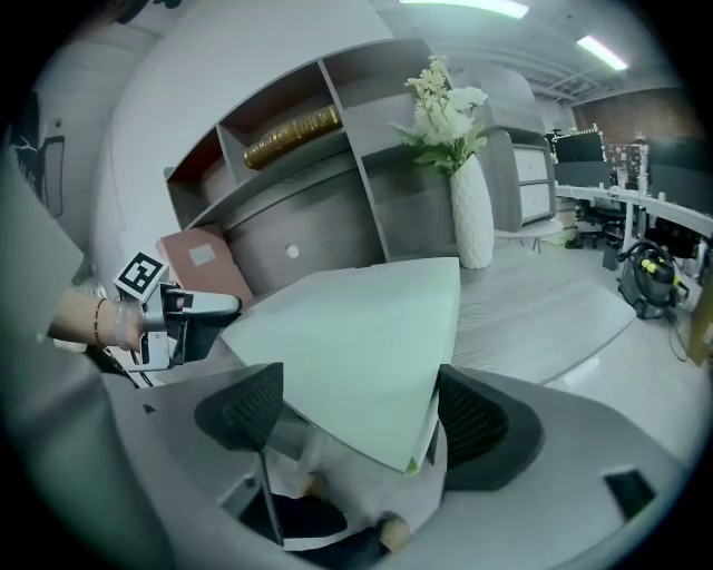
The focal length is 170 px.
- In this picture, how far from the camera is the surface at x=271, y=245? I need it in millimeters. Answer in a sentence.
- Looking through the camera, the surface at x=271, y=245 is about 539 millimeters away.
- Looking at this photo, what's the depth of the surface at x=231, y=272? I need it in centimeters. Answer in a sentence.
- From the lens, the surface at x=231, y=272 is about 52.8 centimeters away.
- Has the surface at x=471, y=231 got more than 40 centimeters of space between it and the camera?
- no
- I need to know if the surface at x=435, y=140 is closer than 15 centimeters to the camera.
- no
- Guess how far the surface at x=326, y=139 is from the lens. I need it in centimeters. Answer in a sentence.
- The surface at x=326, y=139 lies at roughly 28.6 centimeters from the camera.
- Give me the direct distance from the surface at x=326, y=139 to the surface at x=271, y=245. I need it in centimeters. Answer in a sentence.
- Taking depth into account, the surface at x=326, y=139 and the surface at x=271, y=245 are 38.4 centimeters apart.
